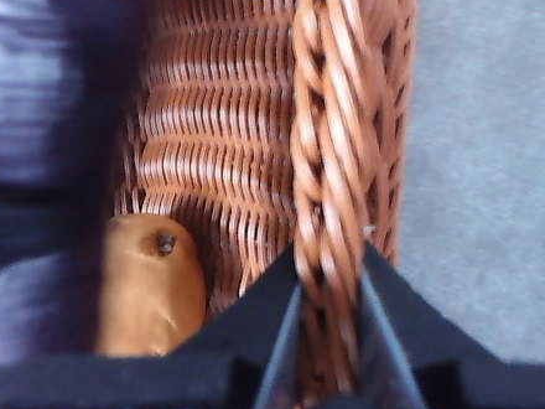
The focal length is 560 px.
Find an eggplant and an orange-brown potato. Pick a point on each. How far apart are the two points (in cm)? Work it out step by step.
Eggplant: at (43, 35), depth ~ 19.6 cm
Orange-brown potato: at (152, 281), depth ~ 19.5 cm
Gap in the image plane ~ 9.4 cm
Depth gap = 19.6 - 19.5 = 0.1 cm
Distance = sqrt(gap in the image plane**2 + depth gap**2) = sqrt(9.4**2 + 0.1**2) = 9.4 cm
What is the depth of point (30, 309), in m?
0.192
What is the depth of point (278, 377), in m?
0.089
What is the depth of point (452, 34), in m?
0.270
